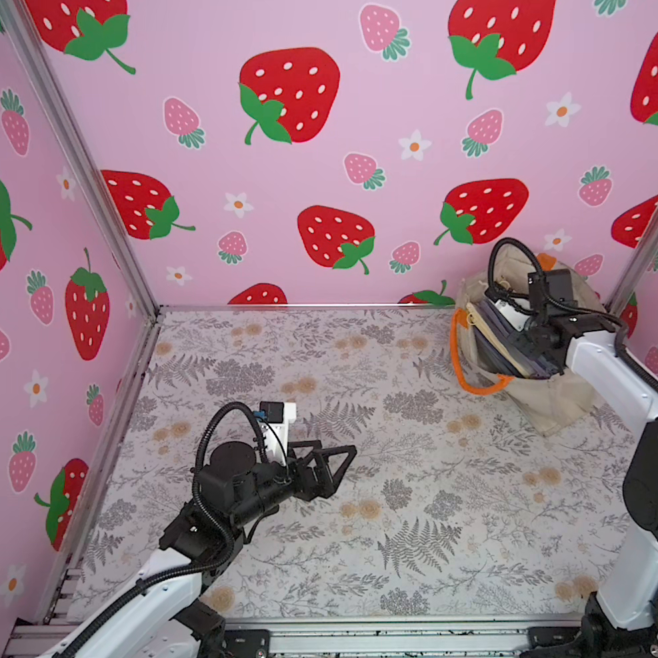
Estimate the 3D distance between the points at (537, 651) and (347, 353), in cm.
68.2
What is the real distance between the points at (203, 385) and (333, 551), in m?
0.477
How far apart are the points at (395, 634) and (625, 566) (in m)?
0.374
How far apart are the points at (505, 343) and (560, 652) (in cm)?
52.9
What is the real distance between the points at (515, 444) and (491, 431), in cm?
5.4
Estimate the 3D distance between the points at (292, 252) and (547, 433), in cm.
69.7
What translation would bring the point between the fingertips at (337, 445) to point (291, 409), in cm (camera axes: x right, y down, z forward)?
-6.5, -6.5, -5.9
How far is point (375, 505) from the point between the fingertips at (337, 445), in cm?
21.0
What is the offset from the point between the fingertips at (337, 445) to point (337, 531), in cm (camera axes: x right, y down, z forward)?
-0.5, 17.6, 11.4
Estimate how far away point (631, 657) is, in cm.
69.1
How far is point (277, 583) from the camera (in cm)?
82.8
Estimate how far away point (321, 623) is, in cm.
81.3
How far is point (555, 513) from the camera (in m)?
0.903
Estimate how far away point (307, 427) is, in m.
1.022
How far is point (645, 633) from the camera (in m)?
0.651
